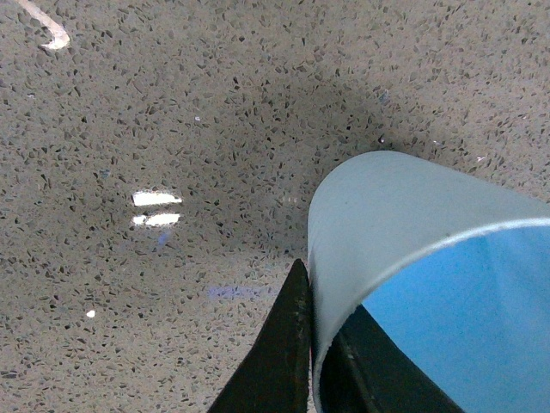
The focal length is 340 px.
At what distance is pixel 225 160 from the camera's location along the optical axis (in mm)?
144

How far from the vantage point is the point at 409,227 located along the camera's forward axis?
0.071 m

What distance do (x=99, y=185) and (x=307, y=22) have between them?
0.106 meters

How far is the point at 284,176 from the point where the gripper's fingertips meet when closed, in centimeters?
5.9

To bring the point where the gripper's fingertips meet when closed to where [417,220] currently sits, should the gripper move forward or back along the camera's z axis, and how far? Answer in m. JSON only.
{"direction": "back", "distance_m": 0.030}

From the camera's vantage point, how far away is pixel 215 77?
0.446 feet

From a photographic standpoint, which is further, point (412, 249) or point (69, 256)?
point (69, 256)

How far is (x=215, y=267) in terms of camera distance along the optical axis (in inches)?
6.08

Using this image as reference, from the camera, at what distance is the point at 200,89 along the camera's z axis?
0.136 metres

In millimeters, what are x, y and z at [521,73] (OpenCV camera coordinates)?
(114, -64, 157)

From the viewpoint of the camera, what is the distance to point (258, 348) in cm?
6.6

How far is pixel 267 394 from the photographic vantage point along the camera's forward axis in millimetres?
57

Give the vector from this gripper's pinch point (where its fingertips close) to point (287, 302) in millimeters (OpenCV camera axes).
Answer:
(-7, 2, -23)

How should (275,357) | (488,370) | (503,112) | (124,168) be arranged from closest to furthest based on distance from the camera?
(275,357)
(488,370)
(124,168)
(503,112)

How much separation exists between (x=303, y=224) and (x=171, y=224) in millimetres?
58

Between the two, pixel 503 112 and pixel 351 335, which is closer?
pixel 351 335

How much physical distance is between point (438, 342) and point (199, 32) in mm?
148

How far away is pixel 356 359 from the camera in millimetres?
64

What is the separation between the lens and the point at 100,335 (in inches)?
6.00

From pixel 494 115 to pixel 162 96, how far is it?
0.149 m

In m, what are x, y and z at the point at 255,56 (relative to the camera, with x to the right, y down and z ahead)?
(-0.007, -0.062, 0.137)

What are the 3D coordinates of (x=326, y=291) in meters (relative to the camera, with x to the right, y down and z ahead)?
(0.012, 0.018, 0.077)

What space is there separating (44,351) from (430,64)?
211 millimetres

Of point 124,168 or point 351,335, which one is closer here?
point 351,335

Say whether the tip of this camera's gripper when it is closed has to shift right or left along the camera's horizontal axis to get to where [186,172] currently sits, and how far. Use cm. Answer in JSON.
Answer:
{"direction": "left", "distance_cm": 4.7}

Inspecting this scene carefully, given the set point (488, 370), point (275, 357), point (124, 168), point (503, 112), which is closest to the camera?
point (275, 357)
